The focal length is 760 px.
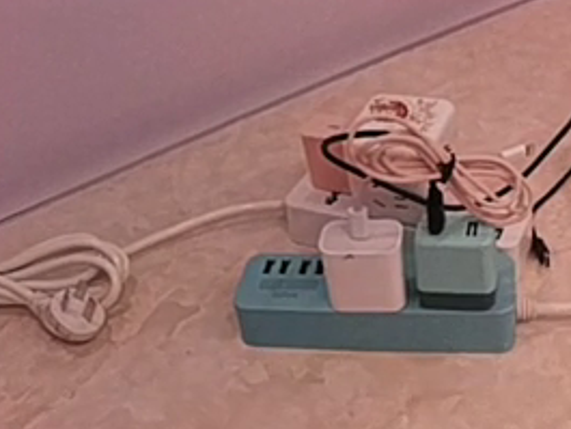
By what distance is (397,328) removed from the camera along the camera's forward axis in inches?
16.20

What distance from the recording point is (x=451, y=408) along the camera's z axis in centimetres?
38.1

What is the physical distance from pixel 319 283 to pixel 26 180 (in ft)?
1.040

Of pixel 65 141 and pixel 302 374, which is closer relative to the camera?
pixel 302 374

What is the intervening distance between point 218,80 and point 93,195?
0.159 m

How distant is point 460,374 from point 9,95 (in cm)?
40.9

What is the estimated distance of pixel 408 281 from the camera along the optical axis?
0.403 metres

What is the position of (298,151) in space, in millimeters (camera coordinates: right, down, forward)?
(10, -50, 612)

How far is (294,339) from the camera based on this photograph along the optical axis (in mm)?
431

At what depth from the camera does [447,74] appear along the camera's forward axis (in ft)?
2.242

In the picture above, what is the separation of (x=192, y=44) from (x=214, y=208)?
0.549ft

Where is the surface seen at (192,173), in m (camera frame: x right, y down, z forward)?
(-0.075, -0.033, 0.612)

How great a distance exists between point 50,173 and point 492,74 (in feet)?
1.322

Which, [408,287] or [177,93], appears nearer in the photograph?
[408,287]

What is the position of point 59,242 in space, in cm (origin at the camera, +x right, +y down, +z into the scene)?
(-15.1, 1.9, 49.4)

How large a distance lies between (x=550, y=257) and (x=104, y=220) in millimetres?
329

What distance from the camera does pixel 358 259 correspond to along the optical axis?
38.7 centimetres

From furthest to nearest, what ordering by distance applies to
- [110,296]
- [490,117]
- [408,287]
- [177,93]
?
[177,93] > [490,117] > [110,296] > [408,287]

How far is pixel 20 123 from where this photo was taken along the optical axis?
23.60 inches

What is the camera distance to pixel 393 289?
1.296 ft

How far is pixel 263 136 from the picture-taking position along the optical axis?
644 millimetres

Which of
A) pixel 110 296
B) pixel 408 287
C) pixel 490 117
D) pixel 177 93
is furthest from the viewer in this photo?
pixel 177 93

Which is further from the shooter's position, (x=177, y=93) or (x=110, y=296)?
(x=177, y=93)
